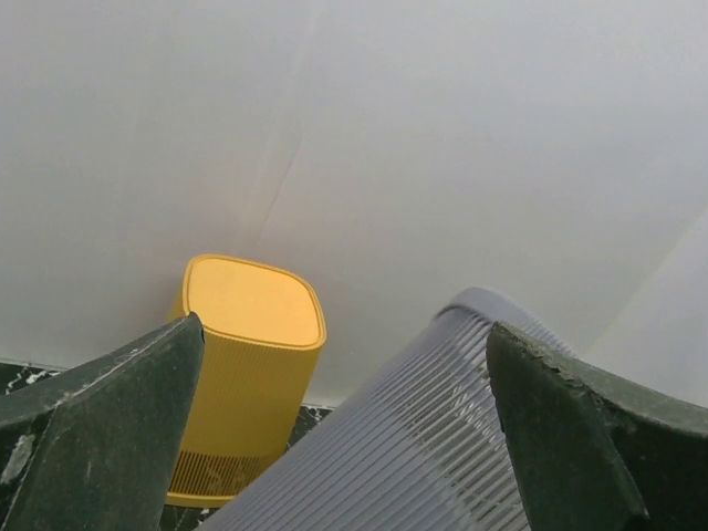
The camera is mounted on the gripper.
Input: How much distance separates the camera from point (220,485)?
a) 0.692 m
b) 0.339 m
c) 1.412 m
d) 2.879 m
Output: a
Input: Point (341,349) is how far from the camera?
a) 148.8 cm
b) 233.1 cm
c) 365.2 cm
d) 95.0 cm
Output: d
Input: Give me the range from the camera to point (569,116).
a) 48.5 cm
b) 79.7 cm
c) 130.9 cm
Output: b
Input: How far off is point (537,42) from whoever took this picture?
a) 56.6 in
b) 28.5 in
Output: b
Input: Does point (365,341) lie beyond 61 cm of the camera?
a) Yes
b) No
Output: a
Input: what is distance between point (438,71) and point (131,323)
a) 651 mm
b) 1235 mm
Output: a
